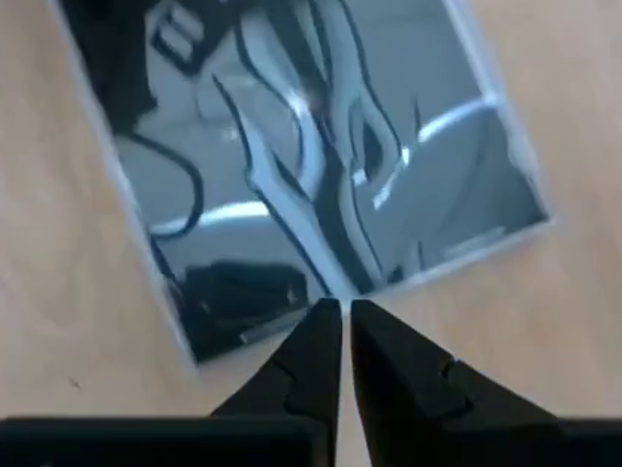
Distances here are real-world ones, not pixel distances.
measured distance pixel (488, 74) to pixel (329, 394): 5 inches.
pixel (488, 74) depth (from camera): 7 inches.
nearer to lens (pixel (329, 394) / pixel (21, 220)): Pixel (329, 394).
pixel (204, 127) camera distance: 6 inches.
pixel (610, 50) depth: 7 inches.
